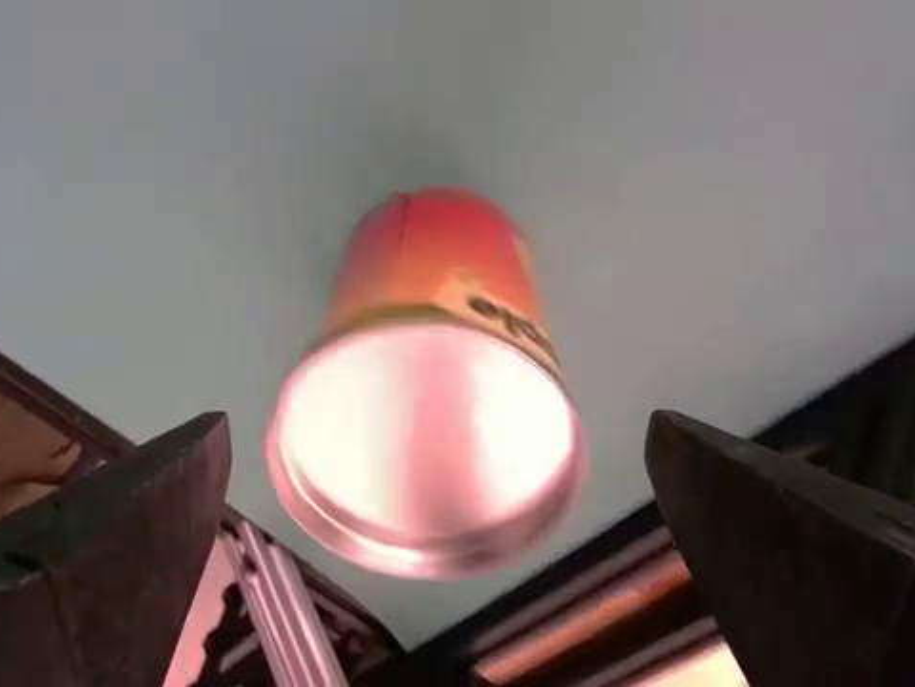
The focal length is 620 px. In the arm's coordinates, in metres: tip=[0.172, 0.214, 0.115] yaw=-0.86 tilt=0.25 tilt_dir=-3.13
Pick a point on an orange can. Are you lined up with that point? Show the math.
Orange can: pixel (437, 382)
Going straight down, the gripper lands at: (465, 364)
Gap right in the picture ≈ -0.006 m
Gap up in the picture ≈ -0.005 m
Picture right, in the arm's axes = (cos(yaw), sin(yaw)) = (cos(-0.86), sin(-0.86)) = (0.652, -0.758)
Picture up, in the arm's axes = (-sin(yaw), cos(yaw)) = (0.758, 0.652)
Move = gap right * picture right + gap up * picture up = -0.006 * (0.652, -0.758) + (-0.005) * (0.758, 0.652) = (-0.008, 0.001) m
New position = tip + move = (0.172, 0.214) + (-0.008, 0.001) = (0.164, 0.215) m
Length of the move = sqrt((-0.008)^2 + 0.001^2) = 0.008 m
Lined up (within 0.02 m)? 0.008 < 0.02, so yes
